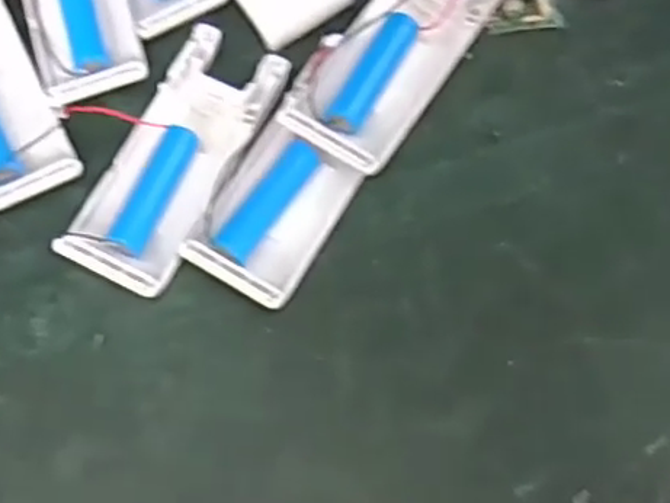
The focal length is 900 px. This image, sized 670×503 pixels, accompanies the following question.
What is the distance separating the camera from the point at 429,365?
0.31m

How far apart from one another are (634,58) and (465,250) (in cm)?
11.0

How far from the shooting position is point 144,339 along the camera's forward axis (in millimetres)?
303

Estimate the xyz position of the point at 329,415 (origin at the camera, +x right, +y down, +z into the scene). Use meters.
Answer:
(-0.003, 0.052, 0.301)

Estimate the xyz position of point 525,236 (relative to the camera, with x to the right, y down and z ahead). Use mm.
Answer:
(66, -6, 333)

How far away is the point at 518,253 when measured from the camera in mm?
330

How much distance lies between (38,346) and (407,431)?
0.12 metres

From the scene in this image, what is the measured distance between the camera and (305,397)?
0.993 ft

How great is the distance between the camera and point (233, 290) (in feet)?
1.01

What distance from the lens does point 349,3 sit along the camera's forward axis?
0.35 metres

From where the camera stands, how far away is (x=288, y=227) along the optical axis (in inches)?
12.57

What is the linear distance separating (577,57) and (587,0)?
27 mm

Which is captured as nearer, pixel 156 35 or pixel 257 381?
pixel 257 381

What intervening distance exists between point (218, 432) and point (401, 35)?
0.15m

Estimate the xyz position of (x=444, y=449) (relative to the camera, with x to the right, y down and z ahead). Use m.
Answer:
(0.033, 0.062, 0.302)

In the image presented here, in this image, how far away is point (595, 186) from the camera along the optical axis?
34.4cm

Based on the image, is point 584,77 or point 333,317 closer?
point 333,317

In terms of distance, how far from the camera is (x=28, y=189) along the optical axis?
306 millimetres

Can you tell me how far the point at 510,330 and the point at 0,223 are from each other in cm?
18.0

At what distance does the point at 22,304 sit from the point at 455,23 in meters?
0.19

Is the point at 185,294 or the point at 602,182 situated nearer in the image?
the point at 185,294
